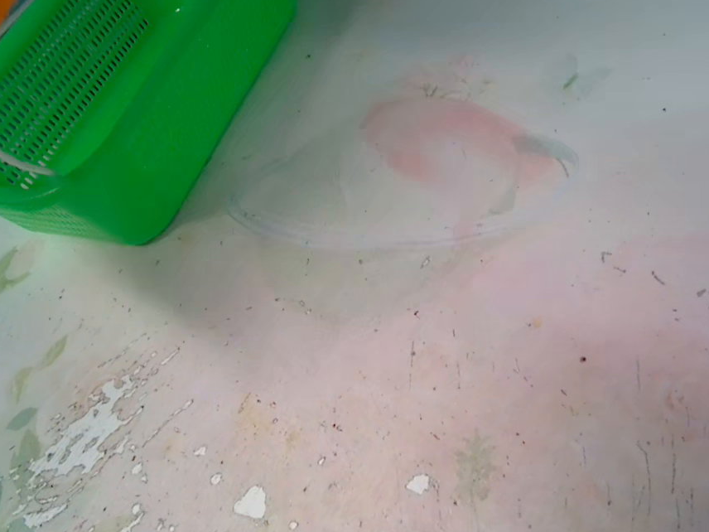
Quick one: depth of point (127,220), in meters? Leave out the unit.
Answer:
0.450
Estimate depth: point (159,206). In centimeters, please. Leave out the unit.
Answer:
46.9
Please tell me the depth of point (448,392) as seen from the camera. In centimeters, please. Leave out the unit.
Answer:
30.6
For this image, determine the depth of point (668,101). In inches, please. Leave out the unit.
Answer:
14.2
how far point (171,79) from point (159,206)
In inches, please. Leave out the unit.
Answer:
3.6
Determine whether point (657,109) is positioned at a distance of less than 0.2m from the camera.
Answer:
No
